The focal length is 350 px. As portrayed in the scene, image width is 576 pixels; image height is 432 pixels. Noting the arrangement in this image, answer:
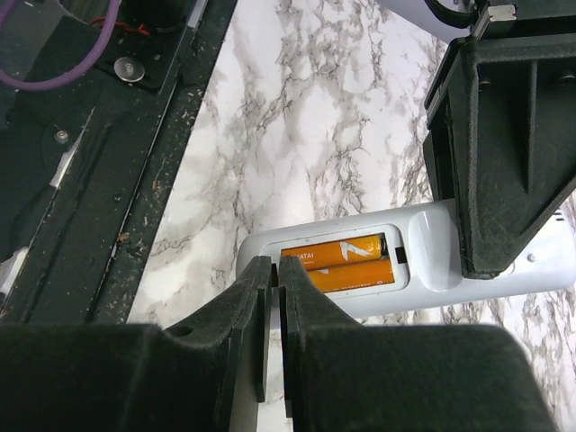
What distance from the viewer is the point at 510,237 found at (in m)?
0.129

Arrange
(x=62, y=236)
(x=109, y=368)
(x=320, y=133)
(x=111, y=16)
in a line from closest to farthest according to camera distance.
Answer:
(x=109, y=368), (x=111, y=16), (x=62, y=236), (x=320, y=133)

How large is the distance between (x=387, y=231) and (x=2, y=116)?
1.167ft

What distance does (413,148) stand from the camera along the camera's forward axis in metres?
0.520

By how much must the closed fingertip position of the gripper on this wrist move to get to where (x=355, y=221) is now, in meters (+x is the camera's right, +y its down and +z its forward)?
(0.034, -0.018, 0.003)

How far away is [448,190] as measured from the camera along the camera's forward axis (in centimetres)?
16.7

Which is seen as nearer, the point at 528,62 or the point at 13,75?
the point at 528,62

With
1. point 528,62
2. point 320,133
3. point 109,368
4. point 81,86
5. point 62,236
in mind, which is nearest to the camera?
point 109,368

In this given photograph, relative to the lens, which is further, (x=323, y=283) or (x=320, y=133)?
(x=320, y=133)

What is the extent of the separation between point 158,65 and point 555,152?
1.263ft

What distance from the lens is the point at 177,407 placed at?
45mm

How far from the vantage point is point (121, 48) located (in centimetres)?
37.5

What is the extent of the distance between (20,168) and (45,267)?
0.300ft

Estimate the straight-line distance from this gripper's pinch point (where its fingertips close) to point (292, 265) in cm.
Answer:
2.4

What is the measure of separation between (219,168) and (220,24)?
0.674 feet

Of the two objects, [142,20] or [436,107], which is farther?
[142,20]

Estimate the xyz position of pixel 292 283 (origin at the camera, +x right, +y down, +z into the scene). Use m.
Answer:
(0.000, 0.020, 0.107)

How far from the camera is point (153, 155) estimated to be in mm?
368

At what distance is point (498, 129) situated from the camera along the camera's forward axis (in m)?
0.136

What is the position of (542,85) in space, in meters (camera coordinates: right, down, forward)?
(0.098, -0.052, 0.136)

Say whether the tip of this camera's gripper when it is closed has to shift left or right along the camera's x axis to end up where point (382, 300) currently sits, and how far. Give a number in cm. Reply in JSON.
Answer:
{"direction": "right", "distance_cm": 4.4}

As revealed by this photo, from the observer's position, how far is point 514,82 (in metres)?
0.134

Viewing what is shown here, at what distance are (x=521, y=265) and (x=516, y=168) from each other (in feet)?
0.122

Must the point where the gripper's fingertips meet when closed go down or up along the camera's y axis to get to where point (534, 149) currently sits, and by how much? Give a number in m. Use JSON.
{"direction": "up", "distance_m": 0.046}

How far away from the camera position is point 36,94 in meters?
0.330

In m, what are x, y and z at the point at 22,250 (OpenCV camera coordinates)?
(-0.223, 0.027, 0.291)

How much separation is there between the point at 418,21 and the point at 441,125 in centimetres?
58.7
